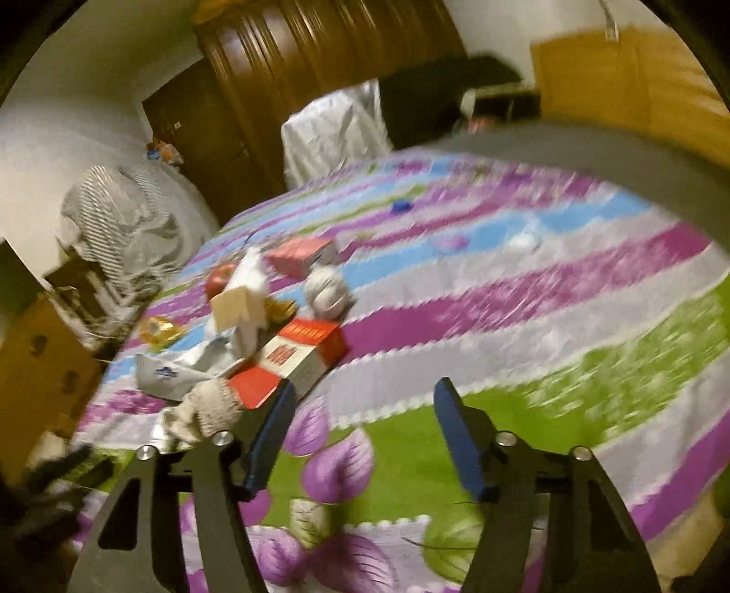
How far is the spot at pixel x=306, y=73 from where the picture was taken?
Answer: Looks like 1465 mm.
I want to know how far the spot at pixel x=374, y=244 is from the camera.
Answer: 353 mm from the camera.
Which one is deeper in the image, the spot at pixel x=387, y=146 or the spot at pixel x=483, y=391?
Answer: The spot at pixel x=387, y=146, it's more distant.
How far is the spot at pixel x=493, y=229 from the spot at pixel x=403, y=250?
Answer: Looks like 108 mm.
